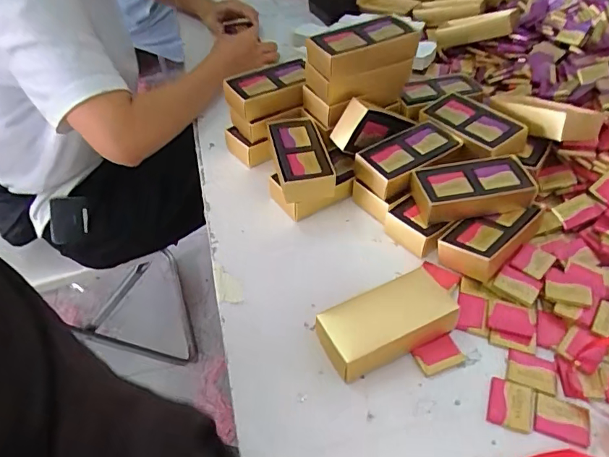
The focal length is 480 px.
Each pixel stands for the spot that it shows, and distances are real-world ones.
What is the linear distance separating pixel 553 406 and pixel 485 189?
0.706ft

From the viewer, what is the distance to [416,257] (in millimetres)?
505

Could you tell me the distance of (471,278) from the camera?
474mm

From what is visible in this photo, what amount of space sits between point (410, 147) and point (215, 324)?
3.164 ft

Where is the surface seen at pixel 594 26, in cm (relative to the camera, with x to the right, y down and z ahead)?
(41.3, -28.8, 68.3)

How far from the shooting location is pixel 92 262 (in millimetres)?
892

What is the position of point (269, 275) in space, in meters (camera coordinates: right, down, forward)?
(-0.037, 0.049, 0.500)

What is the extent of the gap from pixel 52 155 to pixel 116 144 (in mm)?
222

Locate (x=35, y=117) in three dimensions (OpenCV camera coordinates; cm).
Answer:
(-40.5, -16.7, 72.1)

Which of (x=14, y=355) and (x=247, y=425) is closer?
(x=14, y=355)

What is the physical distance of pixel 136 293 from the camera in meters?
1.65

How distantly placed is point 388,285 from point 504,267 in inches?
5.08

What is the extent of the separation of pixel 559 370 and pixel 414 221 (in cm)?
19.0

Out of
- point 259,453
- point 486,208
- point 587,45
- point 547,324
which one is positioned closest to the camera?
point 259,453

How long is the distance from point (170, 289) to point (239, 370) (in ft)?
4.12

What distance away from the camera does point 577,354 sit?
1.341ft

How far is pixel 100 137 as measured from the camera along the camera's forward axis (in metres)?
0.62

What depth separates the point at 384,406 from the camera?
0.39 m

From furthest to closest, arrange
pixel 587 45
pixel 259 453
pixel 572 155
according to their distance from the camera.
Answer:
pixel 587 45, pixel 572 155, pixel 259 453

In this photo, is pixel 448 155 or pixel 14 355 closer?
pixel 14 355

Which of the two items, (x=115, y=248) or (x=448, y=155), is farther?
(x=115, y=248)

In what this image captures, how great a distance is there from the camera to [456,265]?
47.8 centimetres

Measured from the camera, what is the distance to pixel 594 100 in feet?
2.02
